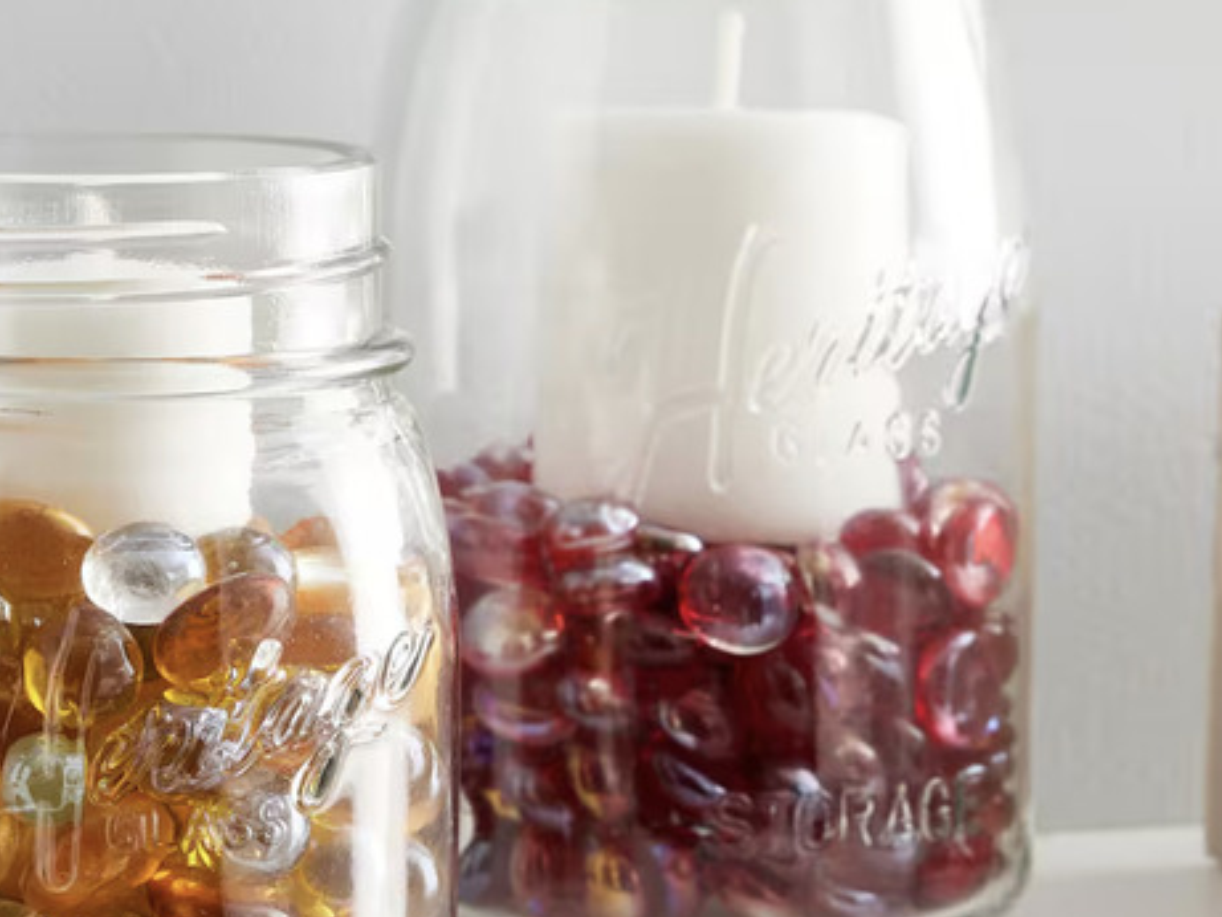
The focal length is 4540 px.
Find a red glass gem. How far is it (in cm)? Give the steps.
Position in the image: (971, 539)
Edge pixels: (955, 481), (987, 605)
Span in pixels = √((987 - 955)² + (605 - 481)²) = 128 px
Real span ≈ 1.9 cm
Distance = focal length · real span / span in pixels = 4540 · 1.9 / 128 = 67.4 cm
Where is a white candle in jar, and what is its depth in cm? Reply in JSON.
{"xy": [115, 398], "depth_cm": 58.6}
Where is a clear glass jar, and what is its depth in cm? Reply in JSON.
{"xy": [107, 663], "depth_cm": 57.8}
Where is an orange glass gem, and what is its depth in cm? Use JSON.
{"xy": [17, 549], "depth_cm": 58.2}
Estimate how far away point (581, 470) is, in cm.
67.5
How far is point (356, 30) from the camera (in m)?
0.755
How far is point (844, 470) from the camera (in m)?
0.672
